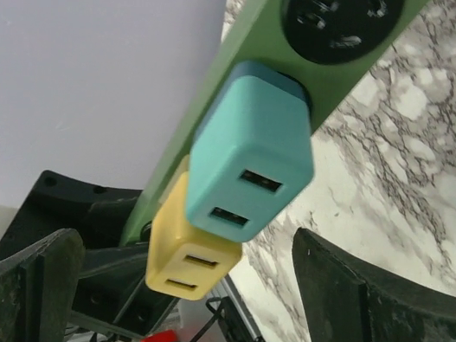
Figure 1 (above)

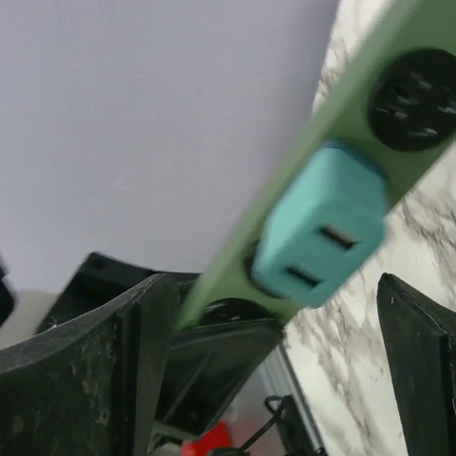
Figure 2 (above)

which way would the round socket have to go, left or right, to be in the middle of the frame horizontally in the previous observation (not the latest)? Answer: left
